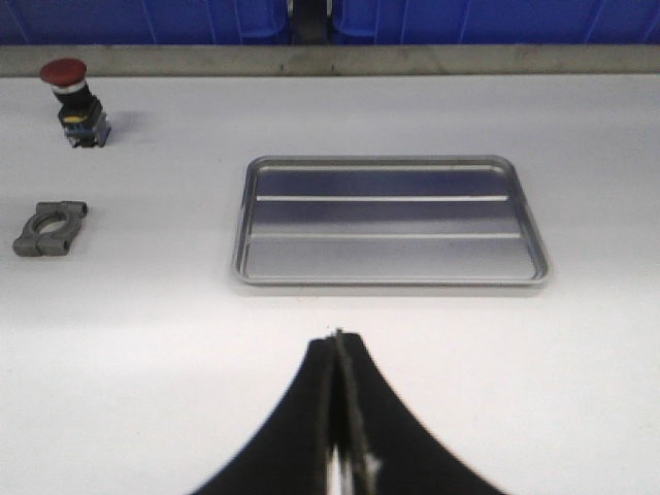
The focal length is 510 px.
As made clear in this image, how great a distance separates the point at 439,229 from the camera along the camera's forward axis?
15.93 inches

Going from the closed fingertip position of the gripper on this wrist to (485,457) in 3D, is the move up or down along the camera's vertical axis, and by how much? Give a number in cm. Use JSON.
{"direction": "down", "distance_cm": 9.2}

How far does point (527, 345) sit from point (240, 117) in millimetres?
345

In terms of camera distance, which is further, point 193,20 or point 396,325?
point 193,20

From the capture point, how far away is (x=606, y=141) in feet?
1.584

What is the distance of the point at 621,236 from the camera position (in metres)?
0.401

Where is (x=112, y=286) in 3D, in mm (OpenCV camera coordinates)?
(-156, 37, 373)

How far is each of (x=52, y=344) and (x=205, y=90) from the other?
319mm

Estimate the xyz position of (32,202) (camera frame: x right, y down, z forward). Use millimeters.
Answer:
(-249, -28, 434)

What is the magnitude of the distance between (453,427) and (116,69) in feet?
1.662

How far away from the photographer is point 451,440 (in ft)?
0.963

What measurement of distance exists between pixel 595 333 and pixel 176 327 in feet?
0.923

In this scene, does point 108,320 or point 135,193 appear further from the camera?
point 135,193

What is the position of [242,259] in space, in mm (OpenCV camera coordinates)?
(-64, 18, 386)

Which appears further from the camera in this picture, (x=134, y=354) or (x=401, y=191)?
(x=401, y=191)

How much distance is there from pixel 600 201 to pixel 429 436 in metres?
0.417

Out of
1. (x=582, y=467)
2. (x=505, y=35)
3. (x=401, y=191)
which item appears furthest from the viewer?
(x=505, y=35)

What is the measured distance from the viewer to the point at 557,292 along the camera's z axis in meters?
0.365

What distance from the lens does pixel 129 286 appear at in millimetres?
373

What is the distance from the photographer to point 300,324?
348mm

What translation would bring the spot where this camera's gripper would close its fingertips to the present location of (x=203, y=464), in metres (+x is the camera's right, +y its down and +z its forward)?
(-0.072, 0.096, 0.169)

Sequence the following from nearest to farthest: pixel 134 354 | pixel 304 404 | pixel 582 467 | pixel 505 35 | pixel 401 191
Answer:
pixel 304 404 → pixel 582 467 → pixel 134 354 → pixel 401 191 → pixel 505 35

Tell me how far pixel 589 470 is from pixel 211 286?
26.2cm

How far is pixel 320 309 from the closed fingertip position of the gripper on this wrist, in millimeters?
241

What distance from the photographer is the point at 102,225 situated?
41.5 cm

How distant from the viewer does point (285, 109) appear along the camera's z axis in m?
0.526

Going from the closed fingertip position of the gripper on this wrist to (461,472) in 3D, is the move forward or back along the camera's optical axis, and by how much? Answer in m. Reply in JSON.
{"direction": "back", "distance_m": 0.052}
